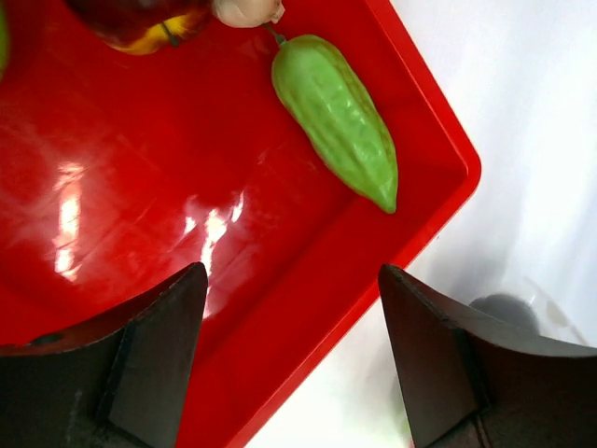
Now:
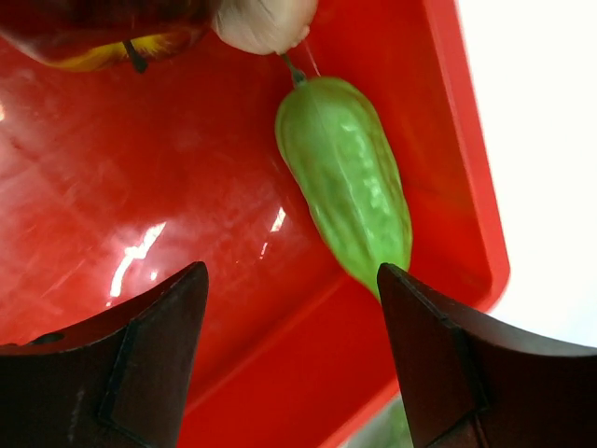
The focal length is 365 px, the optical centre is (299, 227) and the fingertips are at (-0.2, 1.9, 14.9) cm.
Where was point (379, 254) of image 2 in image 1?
[367, 161]
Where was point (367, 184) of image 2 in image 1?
[342, 103]
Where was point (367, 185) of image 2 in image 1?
[342, 104]
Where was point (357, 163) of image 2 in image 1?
[330, 87]
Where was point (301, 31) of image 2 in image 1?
[277, 7]
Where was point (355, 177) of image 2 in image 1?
[331, 98]
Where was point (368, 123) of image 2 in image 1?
[334, 59]
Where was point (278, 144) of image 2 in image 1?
[275, 89]
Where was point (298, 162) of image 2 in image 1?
[290, 97]
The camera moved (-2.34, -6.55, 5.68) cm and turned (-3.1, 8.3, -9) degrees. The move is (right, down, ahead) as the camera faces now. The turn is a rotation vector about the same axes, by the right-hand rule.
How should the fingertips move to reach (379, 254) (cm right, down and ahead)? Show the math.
Match in image 1: (367, 161)
Lens distortion: small
With the camera's turn undone = (367, 161) rotated by (3.1, -8.3, 9) degrees = (325, 149)
Parallax in y = 149 − 254 = -105 px
Pixels from centre = 149 − 227 = -78 px
Depth = (focal length × move down − pixels from centre × move ahead) ÷ parallax = (365 × (-6.55) − (-78) × 5.68) ÷ (-105) = (-2390.75 − (-443.04)) ÷ (-105) = -1947.71 ÷ (-105) = 18.5 cm
Right of the camera = (x − centre x) × depth ÷ focal length = (379 − 299) × 18.5 ÷ 365 = 4.1 cm
Down from the camera = (y − centre y) × depth ÷ focal length = (254 − 227) × 18.5 ÷ 365 = 1.4 cm
Offset = (right, down, depth) − fingertips = (4.1, 1.4, 18.5) − (-0.2, 1.9, 14.9) = (4.3, -0.5, 3.6) cm
Between the fingers? no
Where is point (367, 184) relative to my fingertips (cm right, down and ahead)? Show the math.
Match in image 1: (342, 103)
Lens distortion: small
With the camera's turn undone = (342, 103) rotated by (3.1, -8.3, 9) degrees = (310, 86)
Parallax in y = 86 − 184 = -98 px
Pixels from centre = 86 − 227 = -141 px
Depth = (focal length × move down − pixels from centre × move ahead) ÷ parallax = (365 × (-6.55) − (-141) × 5.68) ÷ (-98) = (-2390.75 − (-800.88)) ÷ (-98) = -1589.87 ÷ (-98) = 16.2 cm
Right of the camera = (x − centre x) × depth ÷ focal length = (367 − 299) × 16.2 ÷ 365 = 3.0 cm
Down from the camera = (y − centre y) × depth ÷ focal length = (184 − 227) × 16.2 ÷ 365 = -1.9 cm
Offset = (right, down, depth) − fingertips = (3.0, -1.9, 16.2) − (-0.2, 1.9, 14.9) = (3.2, -3.8, 1.3) cm
Between the fingers? no
